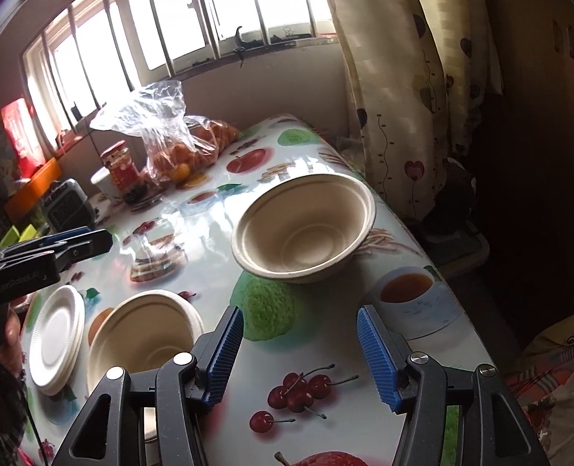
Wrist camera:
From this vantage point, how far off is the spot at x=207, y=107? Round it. ~0.61 m.
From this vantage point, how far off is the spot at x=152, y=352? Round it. ~0.19 m.
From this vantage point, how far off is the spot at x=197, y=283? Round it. ~0.26 m.
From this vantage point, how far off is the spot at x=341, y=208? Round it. ~0.24 m.
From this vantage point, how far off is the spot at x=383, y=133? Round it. ~0.43 m.
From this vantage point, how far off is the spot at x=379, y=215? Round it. ~0.26 m.
